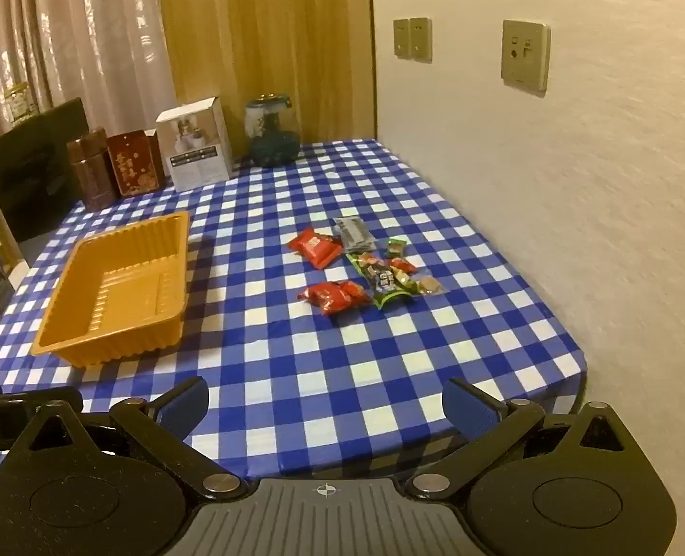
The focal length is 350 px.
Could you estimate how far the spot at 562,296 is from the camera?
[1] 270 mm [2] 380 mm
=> [2] 380 mm
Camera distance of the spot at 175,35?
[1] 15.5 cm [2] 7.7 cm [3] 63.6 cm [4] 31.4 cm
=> [3] 63.6 cm
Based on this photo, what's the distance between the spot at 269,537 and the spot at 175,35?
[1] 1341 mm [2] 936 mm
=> [2] 936 mm
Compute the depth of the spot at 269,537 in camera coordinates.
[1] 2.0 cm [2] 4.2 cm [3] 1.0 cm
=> [2] 4.2 cm
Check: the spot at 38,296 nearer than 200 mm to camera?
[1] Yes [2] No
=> [2] No
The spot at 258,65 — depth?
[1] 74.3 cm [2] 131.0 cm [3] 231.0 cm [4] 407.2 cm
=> [1] 74.3 cm
